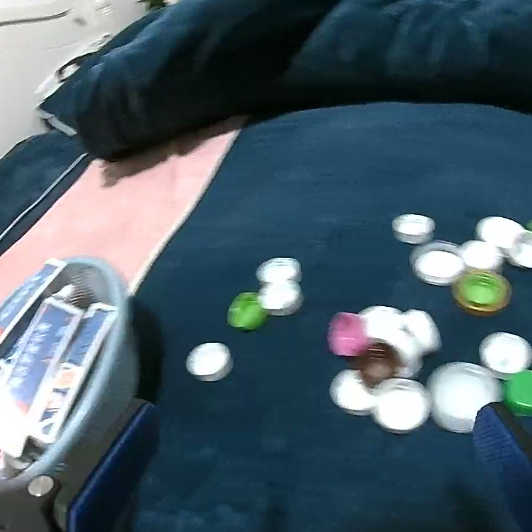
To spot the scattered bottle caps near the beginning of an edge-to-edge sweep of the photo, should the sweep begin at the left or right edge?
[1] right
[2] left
1
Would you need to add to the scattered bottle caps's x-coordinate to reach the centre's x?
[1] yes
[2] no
2
